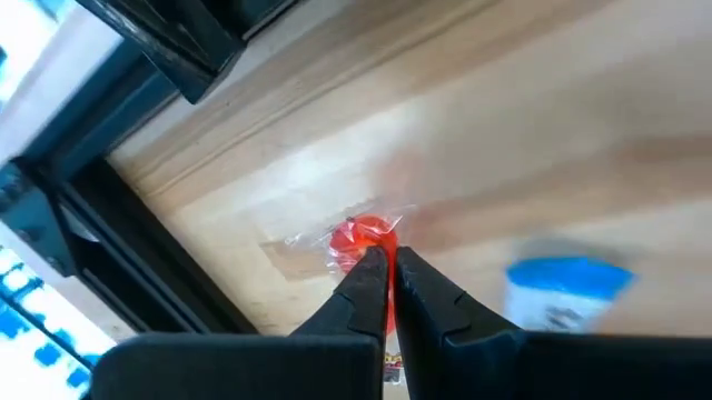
[request] how far away is the blue-and-white wrapper at (567,292) from the camera in this shot
[millimeters] Roughly is fine. Write numbers in words.
[reply] one hundred fourteen millimetres
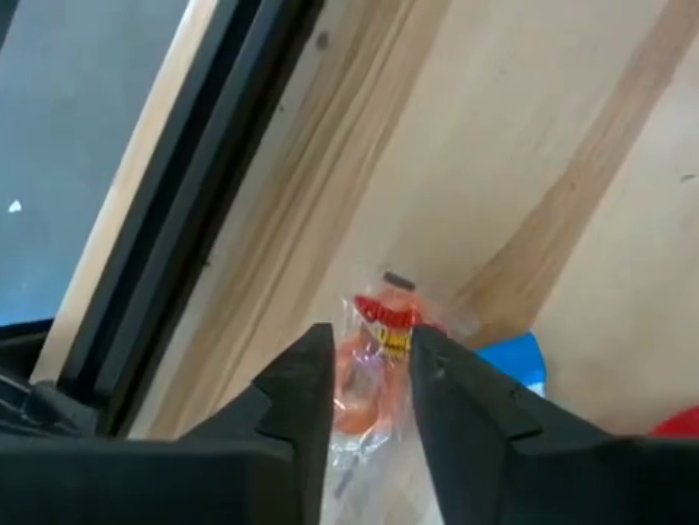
[request] how far away is the black frame rail at (179,219) from the camera in this shot
[millimeters] Roughly is fine. Write numbers in words.
[reply] one hundred thirty-seven millimetres
